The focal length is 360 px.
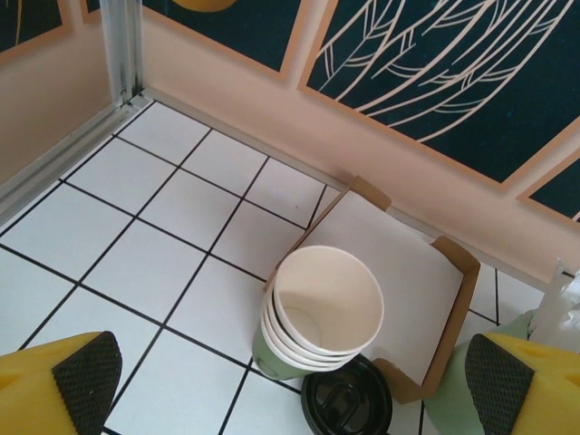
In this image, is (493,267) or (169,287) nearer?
(169,287)

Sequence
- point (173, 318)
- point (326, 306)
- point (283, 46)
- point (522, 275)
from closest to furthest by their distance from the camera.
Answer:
point (326, 306) < point (173, 318) < point (283, 46) < point (522, 275)

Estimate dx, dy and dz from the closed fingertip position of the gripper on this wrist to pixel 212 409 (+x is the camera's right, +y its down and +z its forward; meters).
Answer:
(-0.074, 0.148, 0.249)

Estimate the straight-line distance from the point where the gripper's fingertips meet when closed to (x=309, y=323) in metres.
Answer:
0.28

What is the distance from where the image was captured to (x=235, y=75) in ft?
1.74

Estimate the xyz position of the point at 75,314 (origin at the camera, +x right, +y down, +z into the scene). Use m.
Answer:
(-0.213, 0.095, 0.355)

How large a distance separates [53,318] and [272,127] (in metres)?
0.39

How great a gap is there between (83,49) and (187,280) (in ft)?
1.14

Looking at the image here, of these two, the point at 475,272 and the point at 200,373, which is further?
the point at 475,272

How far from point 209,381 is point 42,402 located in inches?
12.44

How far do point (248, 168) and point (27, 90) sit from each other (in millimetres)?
286

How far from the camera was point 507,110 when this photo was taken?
431 millimetres

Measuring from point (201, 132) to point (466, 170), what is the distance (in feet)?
1.29

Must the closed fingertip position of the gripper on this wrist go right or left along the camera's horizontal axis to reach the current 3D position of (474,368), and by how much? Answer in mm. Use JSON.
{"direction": "right", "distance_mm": 46}

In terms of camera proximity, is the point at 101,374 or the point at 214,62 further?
the point at 214,62

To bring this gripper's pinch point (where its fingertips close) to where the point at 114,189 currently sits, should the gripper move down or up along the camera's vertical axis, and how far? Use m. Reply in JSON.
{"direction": "up", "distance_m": 0.072}

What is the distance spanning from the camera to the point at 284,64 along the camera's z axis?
49.1 cm

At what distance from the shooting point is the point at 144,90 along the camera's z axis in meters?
0.59

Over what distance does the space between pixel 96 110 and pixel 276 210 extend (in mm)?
324

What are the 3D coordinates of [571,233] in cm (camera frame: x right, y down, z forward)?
(41.3, 2.0, 51.7)

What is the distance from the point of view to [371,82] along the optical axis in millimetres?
466

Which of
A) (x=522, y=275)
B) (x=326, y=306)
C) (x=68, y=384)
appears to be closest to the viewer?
(x=68, y=384)

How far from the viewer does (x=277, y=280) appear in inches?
10.67

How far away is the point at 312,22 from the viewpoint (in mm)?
439

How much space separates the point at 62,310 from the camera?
354 millimetres

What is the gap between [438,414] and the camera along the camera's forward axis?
38.7cm

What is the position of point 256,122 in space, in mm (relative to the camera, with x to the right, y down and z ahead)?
(-50, -155, 573)
